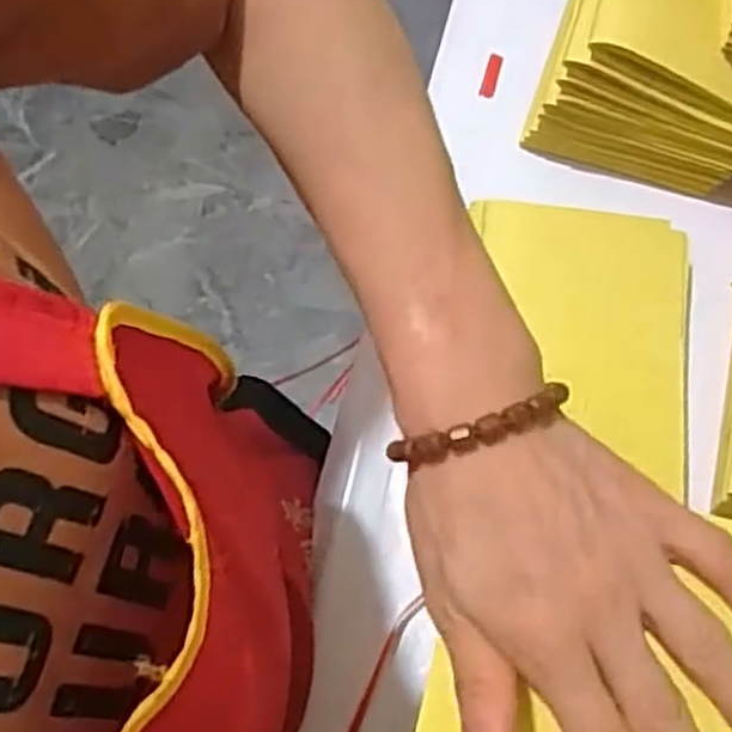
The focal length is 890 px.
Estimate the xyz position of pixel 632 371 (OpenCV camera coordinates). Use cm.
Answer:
(16.7, 0.3, 53.2)

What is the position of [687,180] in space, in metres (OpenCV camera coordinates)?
(0.193, -0.111, 0.500)

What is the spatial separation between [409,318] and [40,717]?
0.142 m

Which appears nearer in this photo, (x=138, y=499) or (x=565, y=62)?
(x=138, y=499)

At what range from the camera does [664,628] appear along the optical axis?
0.898ft

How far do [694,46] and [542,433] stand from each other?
15.83 inches

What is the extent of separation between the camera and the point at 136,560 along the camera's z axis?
246 millimetres

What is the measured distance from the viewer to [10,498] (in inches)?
8.19

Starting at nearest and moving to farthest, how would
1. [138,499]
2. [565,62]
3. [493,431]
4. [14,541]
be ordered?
[14,541], [138,499], [493,431], [565,62]

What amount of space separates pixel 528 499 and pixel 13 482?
0.141m

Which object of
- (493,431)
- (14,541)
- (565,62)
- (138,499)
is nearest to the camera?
(14,541)

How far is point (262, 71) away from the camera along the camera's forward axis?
0.297 m

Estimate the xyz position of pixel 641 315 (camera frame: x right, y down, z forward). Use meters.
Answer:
(0.167, -0.031, 0.511)

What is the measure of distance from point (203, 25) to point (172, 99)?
1.511m

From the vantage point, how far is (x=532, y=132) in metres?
0.517

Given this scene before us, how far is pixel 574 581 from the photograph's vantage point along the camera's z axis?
268 mm

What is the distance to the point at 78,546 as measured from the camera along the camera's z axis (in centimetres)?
22.3

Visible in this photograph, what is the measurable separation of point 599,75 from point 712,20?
0.156 metres

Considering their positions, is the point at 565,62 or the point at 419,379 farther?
the point at 565,62

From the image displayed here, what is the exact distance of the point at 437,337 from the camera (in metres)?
0.281

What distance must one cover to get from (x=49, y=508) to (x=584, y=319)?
14.89 inches

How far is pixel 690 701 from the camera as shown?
27.2 cm
